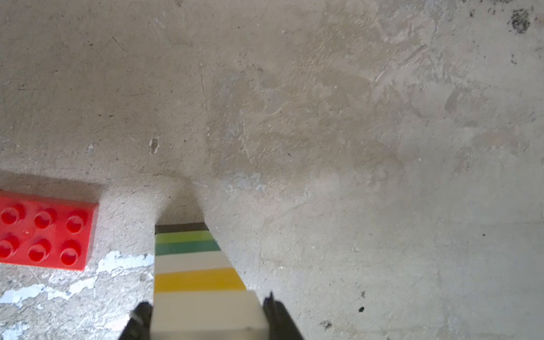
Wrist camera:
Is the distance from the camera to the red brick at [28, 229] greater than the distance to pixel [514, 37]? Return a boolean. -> False
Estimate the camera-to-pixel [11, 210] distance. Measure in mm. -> 144 mm
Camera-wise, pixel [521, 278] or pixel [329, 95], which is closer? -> Pixel [329, 95]
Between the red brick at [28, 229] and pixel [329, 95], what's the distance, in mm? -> 200 mm
